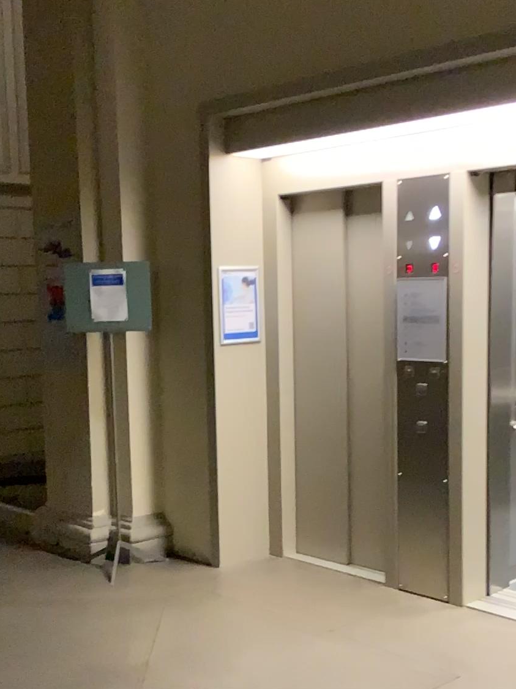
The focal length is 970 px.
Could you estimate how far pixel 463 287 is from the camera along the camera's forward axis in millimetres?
4978

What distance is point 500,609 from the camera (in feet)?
16.0

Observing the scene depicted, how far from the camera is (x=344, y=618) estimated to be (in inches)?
189

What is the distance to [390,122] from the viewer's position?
470cm

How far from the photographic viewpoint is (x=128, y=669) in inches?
163

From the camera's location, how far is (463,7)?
4307 mm

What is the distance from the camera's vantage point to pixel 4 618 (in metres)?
4.76
